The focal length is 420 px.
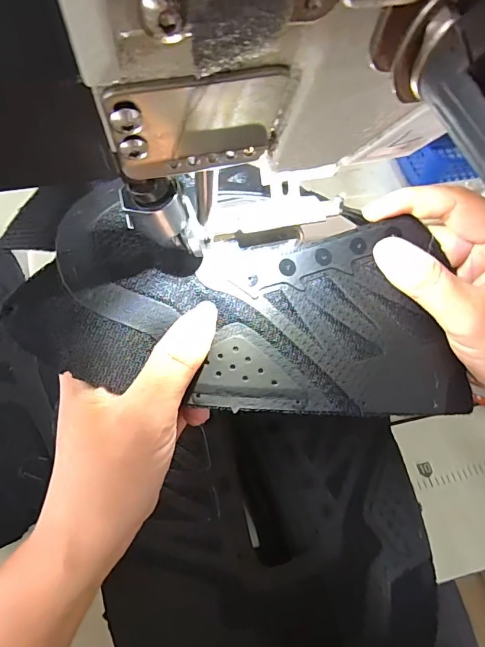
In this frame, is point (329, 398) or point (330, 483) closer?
point (329, 398)

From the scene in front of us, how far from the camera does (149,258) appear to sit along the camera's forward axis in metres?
0.19

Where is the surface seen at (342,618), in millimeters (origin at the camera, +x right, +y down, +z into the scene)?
(56, 165, 235)

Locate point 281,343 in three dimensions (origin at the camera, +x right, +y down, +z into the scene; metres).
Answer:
(0.018, 0.009, 0.191)

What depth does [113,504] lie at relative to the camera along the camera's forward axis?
160mm

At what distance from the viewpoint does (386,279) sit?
0.688 feet

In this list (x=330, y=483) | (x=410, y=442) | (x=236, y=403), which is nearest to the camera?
(x=236, y=403)

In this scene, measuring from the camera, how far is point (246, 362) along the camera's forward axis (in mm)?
186

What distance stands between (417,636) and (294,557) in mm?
79

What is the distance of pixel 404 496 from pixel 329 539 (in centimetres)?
5.6

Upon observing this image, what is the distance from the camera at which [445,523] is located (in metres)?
0.33

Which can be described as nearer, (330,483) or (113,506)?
(113,506)

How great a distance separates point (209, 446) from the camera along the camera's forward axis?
0.26 m

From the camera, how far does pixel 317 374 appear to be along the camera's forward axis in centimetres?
19.1

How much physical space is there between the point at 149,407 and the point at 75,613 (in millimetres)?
107

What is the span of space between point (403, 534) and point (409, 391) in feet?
0.36

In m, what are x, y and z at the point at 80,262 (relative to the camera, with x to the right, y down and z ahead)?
(-0.072, -0.027, 0.188)

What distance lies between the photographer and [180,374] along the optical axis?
16.8 centimetres

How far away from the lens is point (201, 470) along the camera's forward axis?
0.25 m

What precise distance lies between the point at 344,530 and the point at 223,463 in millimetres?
82

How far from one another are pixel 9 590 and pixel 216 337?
0.13m

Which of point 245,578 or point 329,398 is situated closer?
point 329,398

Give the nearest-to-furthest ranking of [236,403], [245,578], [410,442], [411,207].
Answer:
[236,403] → [411,207] → [245,578] → [410,442]
